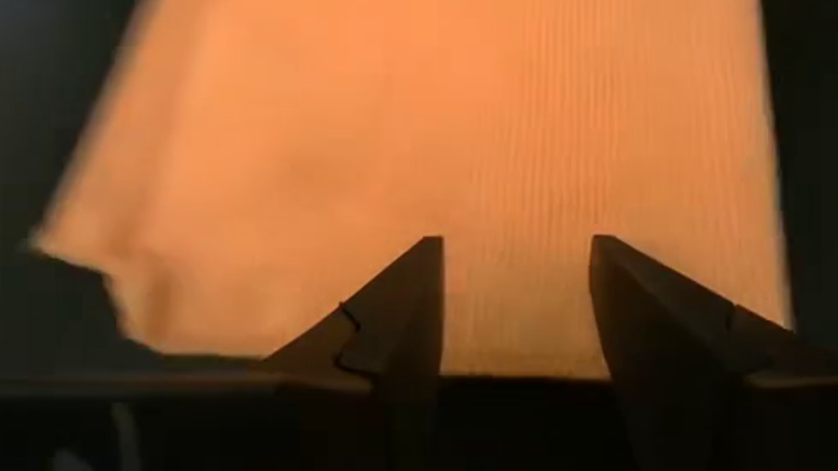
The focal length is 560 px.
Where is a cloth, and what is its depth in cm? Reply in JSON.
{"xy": [443, 50], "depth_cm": 14.6}
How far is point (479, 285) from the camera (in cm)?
12.6
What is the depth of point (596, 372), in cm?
11.8
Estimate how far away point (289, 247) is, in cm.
13.2
